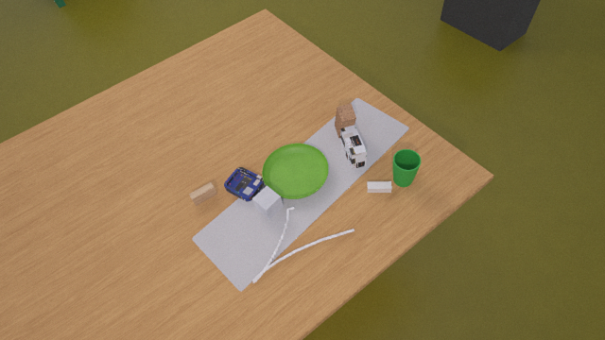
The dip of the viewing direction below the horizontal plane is 55 degrees.
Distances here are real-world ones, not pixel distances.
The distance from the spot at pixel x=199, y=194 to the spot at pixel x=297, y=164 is 283mm.
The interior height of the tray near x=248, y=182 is 10mm.
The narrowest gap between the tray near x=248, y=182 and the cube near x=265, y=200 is 28mm.
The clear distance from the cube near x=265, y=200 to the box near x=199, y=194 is 127mm.
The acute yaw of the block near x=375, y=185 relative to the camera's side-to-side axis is 3 degrees.
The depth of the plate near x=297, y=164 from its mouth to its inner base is 23mm.
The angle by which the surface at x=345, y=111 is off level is 17 degrees.
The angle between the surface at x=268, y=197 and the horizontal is 1 degree.
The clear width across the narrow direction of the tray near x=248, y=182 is 65mm.
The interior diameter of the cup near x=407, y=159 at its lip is 63mm.
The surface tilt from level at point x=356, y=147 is 1 degree.
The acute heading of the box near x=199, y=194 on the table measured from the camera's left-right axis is 33 degrees.
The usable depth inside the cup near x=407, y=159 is 88mm.
